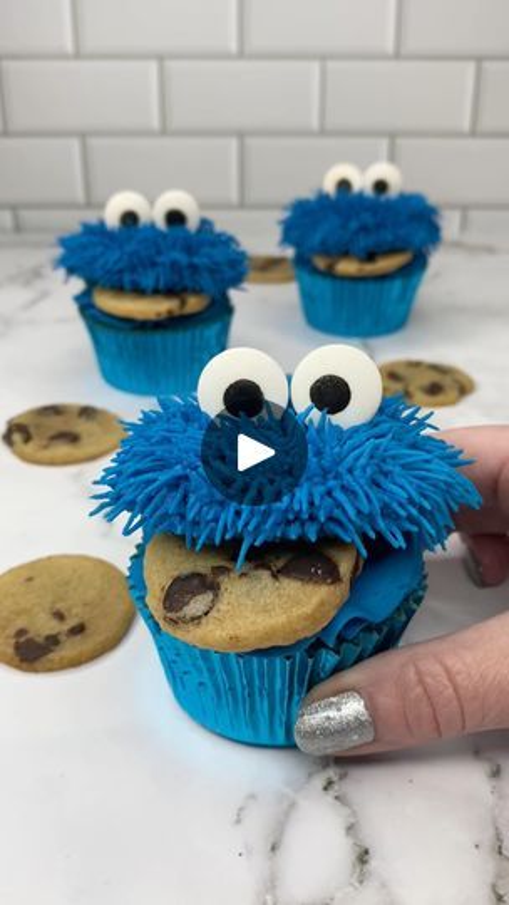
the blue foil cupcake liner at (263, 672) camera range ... 35.6 centimeters
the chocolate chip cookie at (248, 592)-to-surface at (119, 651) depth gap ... 6.4 centimeters
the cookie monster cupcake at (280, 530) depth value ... 34.6 centimeters
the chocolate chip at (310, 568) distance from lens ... 34.8 centimeters
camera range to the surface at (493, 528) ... 42.9 centimeters
